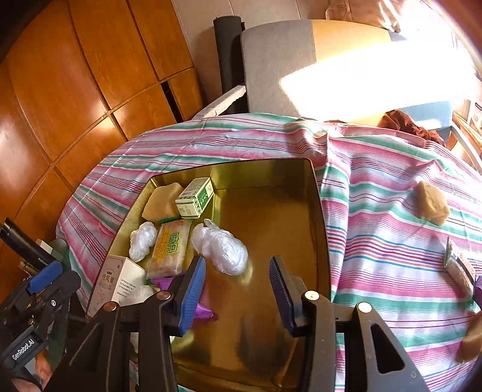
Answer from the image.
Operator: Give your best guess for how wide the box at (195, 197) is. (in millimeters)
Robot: approximately 41 millimeters
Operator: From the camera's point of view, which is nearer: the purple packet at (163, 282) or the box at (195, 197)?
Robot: the purple packet
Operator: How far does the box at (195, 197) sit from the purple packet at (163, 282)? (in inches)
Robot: approximately 5 inches
